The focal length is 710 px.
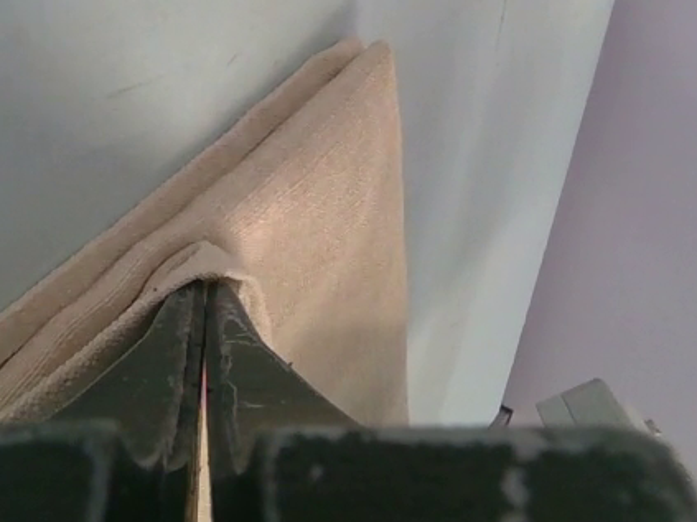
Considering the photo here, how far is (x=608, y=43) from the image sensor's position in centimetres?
57.0

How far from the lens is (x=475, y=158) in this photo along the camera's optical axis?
35.5 cm

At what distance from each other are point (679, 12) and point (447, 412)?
330 mm

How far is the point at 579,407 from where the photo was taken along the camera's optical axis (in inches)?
9.84

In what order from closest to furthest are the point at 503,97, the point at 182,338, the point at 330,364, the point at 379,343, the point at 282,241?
the point at 182,338 → the point at 282,241 → the point at 330,364 → the point at 379,343 → the point at 503,97

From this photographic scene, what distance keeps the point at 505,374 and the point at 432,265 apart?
33.3cm

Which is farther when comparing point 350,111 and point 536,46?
point 536,46

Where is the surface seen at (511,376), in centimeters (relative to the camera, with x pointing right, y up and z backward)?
(15.2, -11.0, -73.4)

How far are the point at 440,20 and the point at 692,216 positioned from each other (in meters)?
0.413

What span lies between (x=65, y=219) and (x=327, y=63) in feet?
0.299

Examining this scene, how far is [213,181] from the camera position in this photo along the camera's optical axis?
0.164 m

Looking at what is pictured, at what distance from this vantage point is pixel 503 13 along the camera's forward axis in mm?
319

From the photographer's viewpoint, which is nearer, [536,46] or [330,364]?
[330,364]

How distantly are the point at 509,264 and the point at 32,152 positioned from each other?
0.431 meters

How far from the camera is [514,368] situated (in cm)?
72.9

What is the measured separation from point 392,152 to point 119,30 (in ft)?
0.360

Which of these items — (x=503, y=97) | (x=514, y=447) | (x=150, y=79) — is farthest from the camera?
(x=503, y=97)

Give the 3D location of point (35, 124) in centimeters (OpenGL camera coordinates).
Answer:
(-5.4, 2.4, -11.4)

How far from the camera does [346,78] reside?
19.1 centimetres

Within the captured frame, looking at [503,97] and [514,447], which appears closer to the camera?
[514,447]

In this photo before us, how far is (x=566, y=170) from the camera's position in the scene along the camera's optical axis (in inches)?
22.53

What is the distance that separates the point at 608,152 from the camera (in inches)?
23.83

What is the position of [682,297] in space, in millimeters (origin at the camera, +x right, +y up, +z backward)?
(262, -27, -628)
